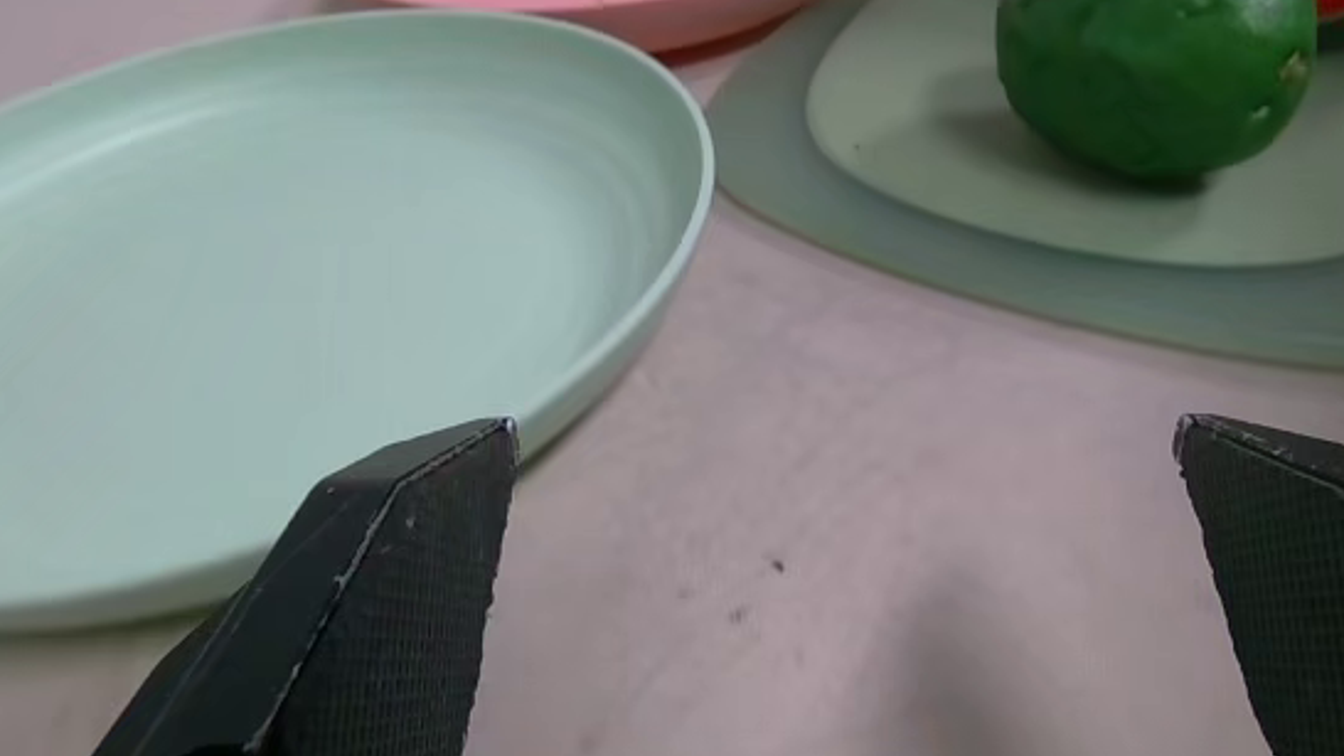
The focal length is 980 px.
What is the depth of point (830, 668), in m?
0.14
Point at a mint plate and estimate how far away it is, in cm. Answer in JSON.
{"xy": [272, 264], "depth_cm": 21.3}
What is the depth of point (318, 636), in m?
0.06
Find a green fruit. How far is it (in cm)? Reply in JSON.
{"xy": [1155, 40], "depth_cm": 18.3}
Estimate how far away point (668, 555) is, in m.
0.15
